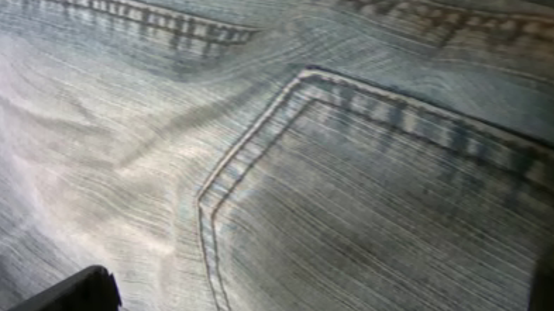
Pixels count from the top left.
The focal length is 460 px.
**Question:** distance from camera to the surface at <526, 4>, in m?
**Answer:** It's roughly 0.109 m from the lens.

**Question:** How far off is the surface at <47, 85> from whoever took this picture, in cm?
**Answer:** 20.3 cm or so.

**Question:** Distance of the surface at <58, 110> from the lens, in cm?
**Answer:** It's roughly 20.2 cm from the lens.

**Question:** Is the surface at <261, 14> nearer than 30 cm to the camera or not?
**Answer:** Yep

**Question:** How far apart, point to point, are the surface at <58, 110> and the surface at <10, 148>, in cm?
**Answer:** About 4.3 cm apart.

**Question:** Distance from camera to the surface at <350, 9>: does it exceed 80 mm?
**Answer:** Yep

